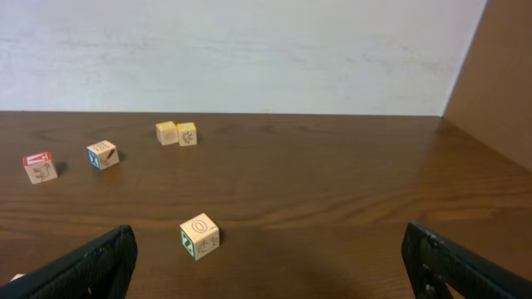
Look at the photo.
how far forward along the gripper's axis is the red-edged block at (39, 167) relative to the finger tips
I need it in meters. The red-edged block at (39, 167): 0.243 m.
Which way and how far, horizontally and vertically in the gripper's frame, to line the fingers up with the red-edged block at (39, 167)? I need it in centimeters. You'd move 30.4 cm left and 10.2 cm down.
